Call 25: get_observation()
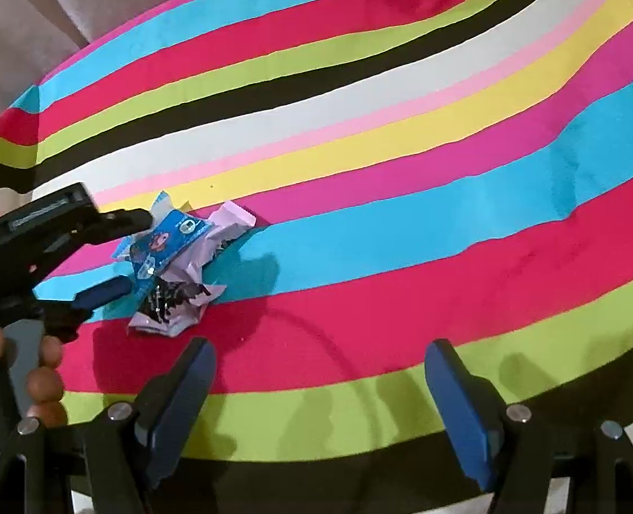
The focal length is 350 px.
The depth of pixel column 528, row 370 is 15.9 cm.
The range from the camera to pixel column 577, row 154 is 19.2 cm.
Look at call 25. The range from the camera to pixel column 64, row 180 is 38.6 cm.
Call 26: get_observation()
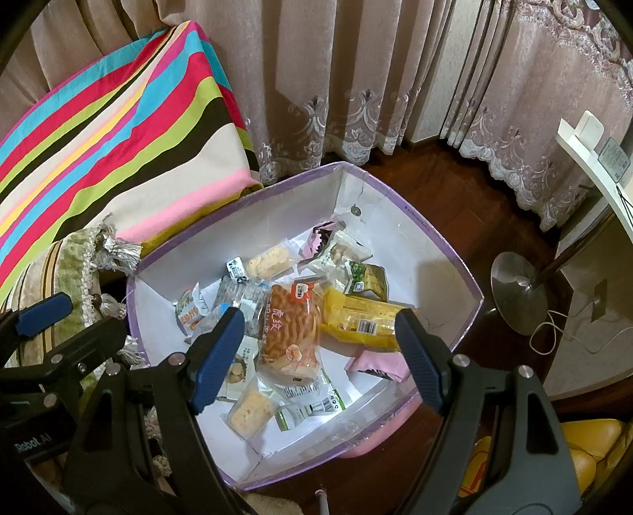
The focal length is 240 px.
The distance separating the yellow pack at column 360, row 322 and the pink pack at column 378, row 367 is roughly 6.3 cm.
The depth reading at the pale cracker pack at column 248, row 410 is 24.4 cm.
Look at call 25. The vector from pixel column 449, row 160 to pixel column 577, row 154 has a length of 10.5 cm.
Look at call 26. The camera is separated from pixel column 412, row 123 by 113.9 cm.
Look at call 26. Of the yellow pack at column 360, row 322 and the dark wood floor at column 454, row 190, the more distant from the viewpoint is the dark wood floor.
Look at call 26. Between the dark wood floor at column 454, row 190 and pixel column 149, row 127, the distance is 136.5 cm.
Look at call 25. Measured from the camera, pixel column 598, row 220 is 17.9 cm away.
